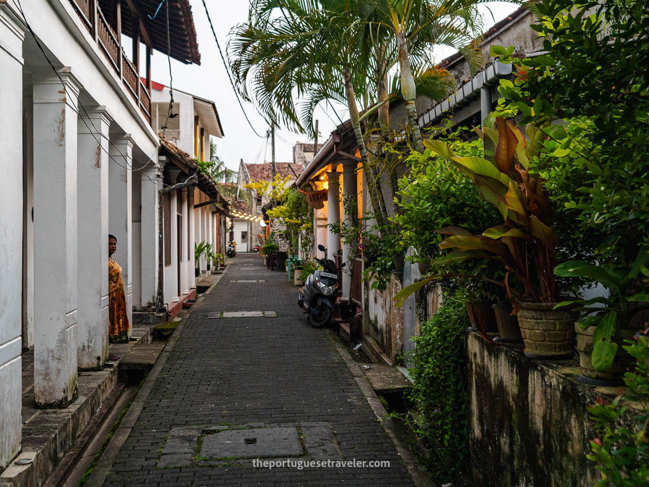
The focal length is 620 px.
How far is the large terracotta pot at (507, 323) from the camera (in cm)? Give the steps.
Endpoints: (503, 302), (511, 342)
Real size ≈ 28.4 cm
Size in the image = √((511 - 503)² + (342 - 302)²) = 41 px
Depth = focal length × real size / size in the image = 620 × 28.4 / 41 = 429.5 cm
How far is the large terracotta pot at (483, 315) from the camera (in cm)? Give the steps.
Endpoints: (485, 298), (485, 331)
Real size ≈ 24.9 cm
Size in the image = 331 - 298 = 33 px
Depth = focal length × real size / size in the image = 620 × 24.9 / 33 = 467.8 cm
